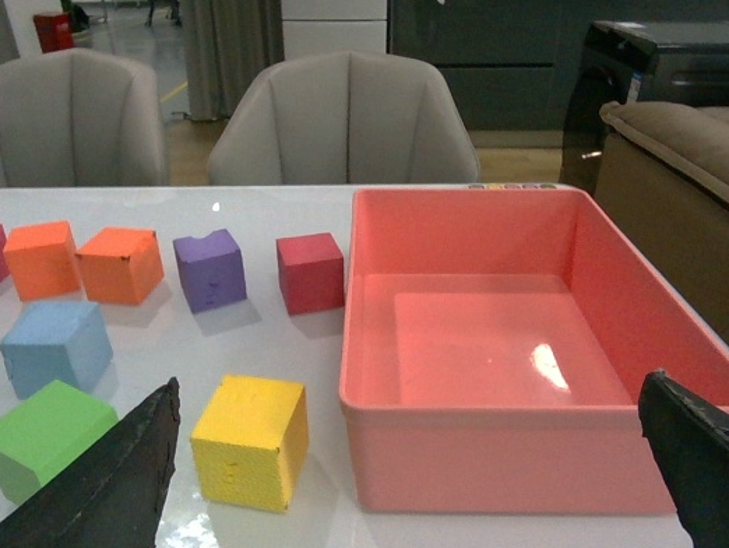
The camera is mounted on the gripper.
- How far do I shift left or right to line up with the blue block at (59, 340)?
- left by 9.2 inches
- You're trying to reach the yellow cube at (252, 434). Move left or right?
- left
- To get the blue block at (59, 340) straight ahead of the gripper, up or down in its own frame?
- down
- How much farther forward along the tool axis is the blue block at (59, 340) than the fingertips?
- 10.8 inches
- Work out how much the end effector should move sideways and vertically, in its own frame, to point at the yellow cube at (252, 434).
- left by 2.6 inches, down by 7.8 inches
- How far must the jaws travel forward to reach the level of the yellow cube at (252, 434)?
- 6.9 inches
